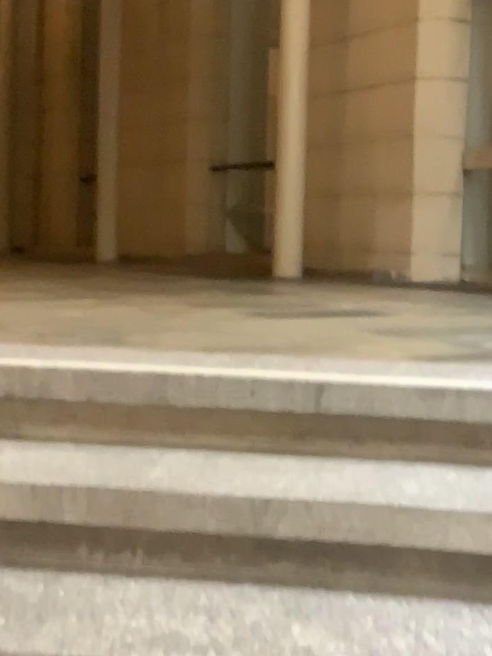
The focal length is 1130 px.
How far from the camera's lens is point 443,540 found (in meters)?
1.84

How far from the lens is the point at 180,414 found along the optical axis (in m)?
2.22

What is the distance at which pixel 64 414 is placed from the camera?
89.7 inches

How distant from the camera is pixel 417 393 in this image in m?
2.10

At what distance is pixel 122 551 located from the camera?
1990mm

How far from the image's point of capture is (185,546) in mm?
2001
